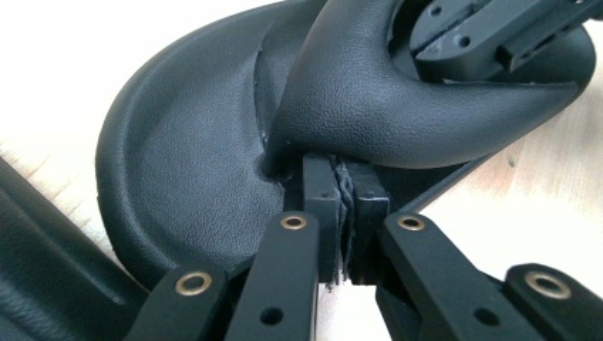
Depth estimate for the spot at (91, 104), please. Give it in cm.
Roughly 12.3 centimetres
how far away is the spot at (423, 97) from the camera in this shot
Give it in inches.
Roughly 3.3 inches
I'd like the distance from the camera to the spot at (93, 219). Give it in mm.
Roughly 109 millimetres
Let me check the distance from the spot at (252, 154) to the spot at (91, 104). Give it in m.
Roughly 0.071 metres
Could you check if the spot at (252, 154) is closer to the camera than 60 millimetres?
No
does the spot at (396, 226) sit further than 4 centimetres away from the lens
Yes
